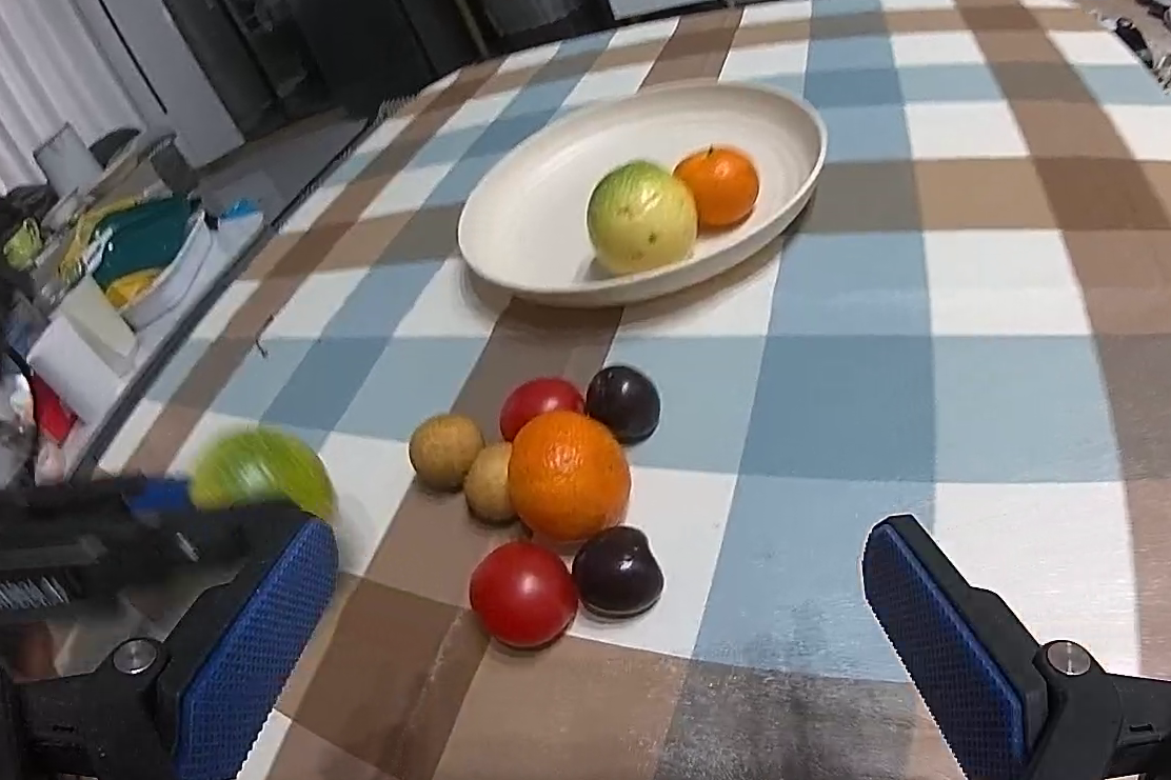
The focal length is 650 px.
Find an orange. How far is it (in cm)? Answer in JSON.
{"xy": [571, 480], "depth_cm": 18.7}
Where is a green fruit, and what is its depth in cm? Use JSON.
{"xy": [641, 215], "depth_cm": 25.8}
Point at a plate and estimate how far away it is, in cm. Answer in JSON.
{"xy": [524, 238], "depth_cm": 35.3}
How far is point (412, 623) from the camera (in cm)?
20.5
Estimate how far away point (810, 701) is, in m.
0.147
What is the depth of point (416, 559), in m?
0.225
